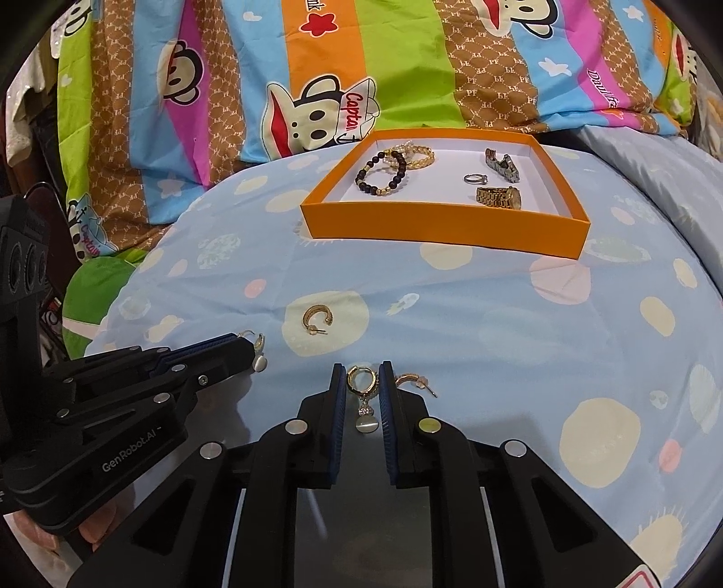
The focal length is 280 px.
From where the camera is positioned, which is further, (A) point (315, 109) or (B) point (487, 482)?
(A) point (315, 109)

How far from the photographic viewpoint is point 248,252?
0.231 meters

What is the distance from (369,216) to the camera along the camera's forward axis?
188mm

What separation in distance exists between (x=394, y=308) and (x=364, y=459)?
83mm

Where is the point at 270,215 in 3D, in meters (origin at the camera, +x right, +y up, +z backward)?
(-0.095, 0.091, -0.268)

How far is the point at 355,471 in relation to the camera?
105 mm

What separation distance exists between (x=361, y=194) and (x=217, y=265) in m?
0.151

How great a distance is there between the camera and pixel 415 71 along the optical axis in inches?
13.10

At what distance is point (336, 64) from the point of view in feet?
1.128

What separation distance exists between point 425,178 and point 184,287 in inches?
10.13

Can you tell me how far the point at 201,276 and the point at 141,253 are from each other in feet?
1.281

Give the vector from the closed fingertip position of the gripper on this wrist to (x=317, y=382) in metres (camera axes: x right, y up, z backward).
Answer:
(-0.024, -0.003, -0.008)

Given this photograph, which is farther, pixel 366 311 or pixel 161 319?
pixel 161 319

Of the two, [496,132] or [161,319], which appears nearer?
[161,319]

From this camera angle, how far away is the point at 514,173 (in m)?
0.224

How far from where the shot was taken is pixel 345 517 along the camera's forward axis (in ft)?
0.299

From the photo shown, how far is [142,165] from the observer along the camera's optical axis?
1.247ft

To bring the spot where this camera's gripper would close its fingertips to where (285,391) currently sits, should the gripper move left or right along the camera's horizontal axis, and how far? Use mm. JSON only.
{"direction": "left", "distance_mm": 41}

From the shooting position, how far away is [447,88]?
1.139ft

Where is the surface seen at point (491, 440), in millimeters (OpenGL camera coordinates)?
(55, -58, -100)

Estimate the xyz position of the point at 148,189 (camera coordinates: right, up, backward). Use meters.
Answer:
(-0.452, 0.241, -0.424)

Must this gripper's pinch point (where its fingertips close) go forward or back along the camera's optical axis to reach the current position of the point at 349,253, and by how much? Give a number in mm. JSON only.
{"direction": "forward", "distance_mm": 69}

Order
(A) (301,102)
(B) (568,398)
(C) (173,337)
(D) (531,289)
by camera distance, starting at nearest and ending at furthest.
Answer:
1. (B) (568,398)
2. (D) (531,289)
3. (C) (173,337)
4. (A) (301,102)

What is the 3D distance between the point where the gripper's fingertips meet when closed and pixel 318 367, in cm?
2.8

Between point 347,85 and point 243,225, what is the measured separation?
31.2cm

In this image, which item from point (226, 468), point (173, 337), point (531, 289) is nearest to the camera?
point (226, 468)

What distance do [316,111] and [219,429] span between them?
0.468 meters
